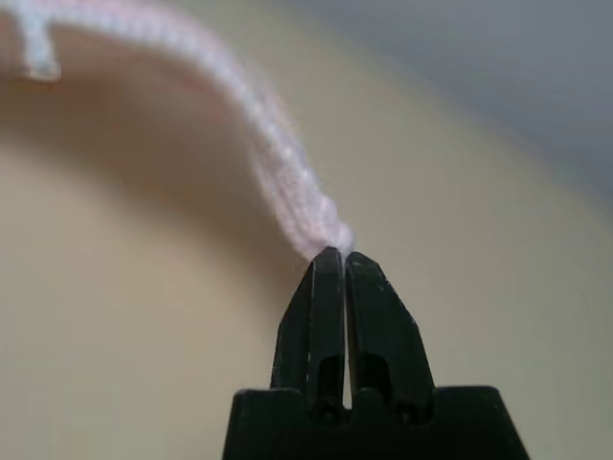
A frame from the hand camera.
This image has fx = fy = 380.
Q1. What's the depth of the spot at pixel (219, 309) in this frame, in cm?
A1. 26.8 centimeters

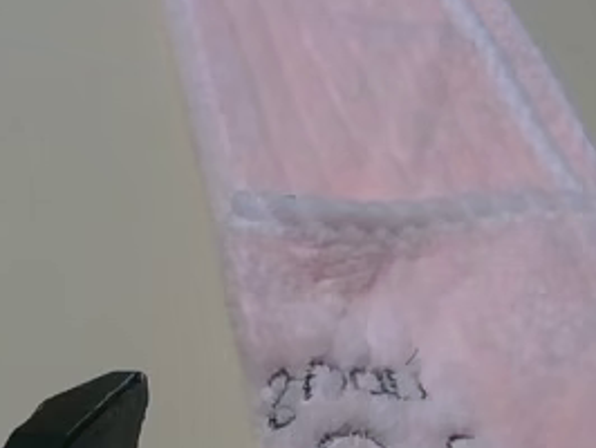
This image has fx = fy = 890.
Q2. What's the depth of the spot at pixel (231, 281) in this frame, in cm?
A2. 23.0 centimeters

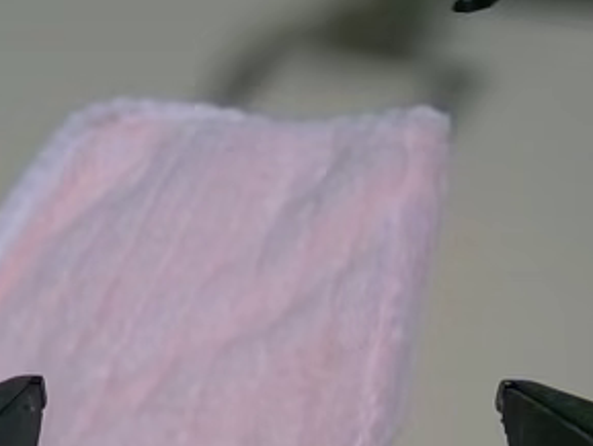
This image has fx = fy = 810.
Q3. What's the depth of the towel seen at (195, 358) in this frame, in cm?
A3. 22.6 centimeters

